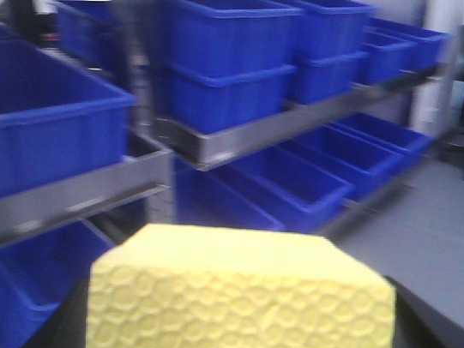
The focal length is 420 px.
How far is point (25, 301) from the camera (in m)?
0.849
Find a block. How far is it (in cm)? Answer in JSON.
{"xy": [210, 319], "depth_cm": 8.0}
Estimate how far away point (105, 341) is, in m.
0.080
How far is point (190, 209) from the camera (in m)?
1.446
